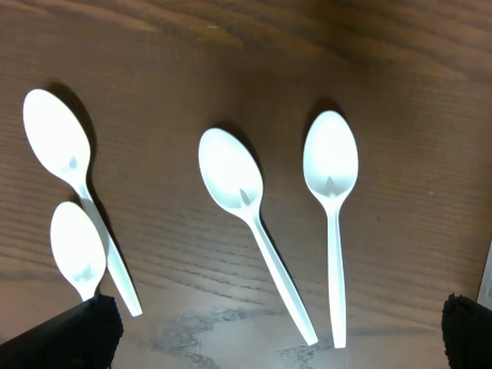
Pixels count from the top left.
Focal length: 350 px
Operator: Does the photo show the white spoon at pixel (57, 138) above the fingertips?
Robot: yes
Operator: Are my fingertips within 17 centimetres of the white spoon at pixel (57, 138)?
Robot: no
